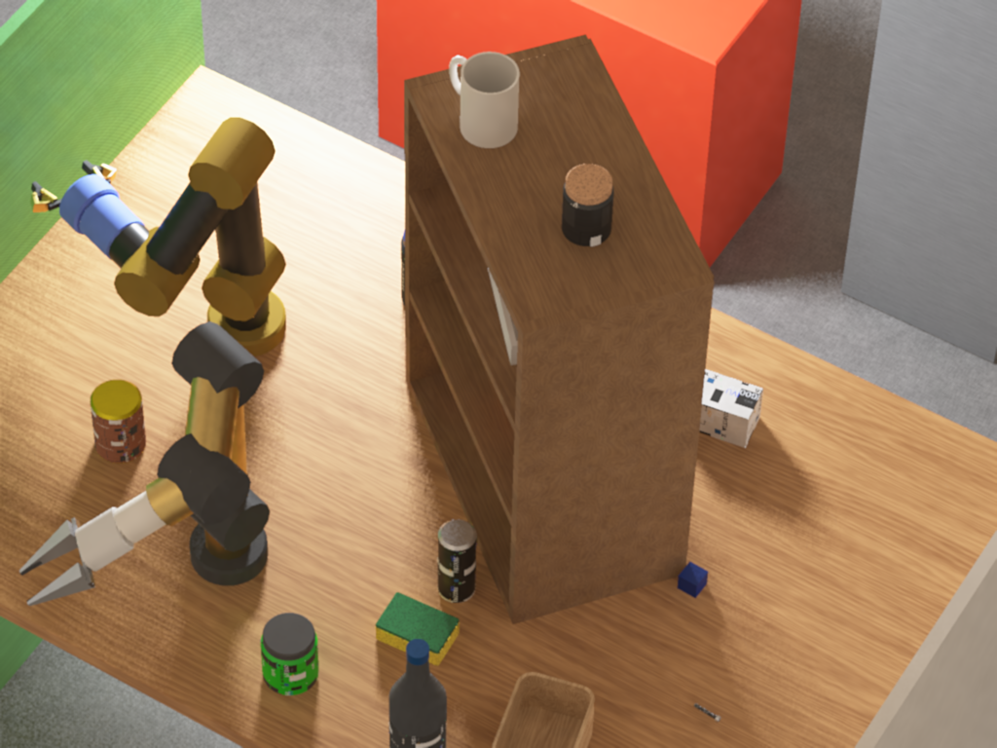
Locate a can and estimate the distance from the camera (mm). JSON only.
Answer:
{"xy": [118, 421], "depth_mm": 5138}

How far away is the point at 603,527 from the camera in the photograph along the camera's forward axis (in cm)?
495.1

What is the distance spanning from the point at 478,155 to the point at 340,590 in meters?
0.71

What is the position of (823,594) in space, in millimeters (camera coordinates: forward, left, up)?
(5098, -456, -310)

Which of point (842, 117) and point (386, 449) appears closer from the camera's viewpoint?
point (386, 449)

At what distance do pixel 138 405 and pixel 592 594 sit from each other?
0.70m

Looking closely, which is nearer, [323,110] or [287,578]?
[287,578]

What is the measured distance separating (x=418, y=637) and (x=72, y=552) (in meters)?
0.52

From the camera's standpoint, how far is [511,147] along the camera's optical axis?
4749mm

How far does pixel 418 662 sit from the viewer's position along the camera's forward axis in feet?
15.31

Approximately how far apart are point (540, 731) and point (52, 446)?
85.1 cm

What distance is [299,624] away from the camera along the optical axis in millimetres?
4932

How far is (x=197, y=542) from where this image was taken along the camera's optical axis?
509.3cm

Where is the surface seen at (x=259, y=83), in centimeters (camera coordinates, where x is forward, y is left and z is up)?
(693.8, 45.7, 55.6)

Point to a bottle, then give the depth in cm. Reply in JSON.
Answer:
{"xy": [418, 703], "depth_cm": 472.1}

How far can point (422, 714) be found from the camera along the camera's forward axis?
4.73 meters

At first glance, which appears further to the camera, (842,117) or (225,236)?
(842,117)

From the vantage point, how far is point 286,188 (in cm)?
555.2

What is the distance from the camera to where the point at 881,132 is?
6271mm
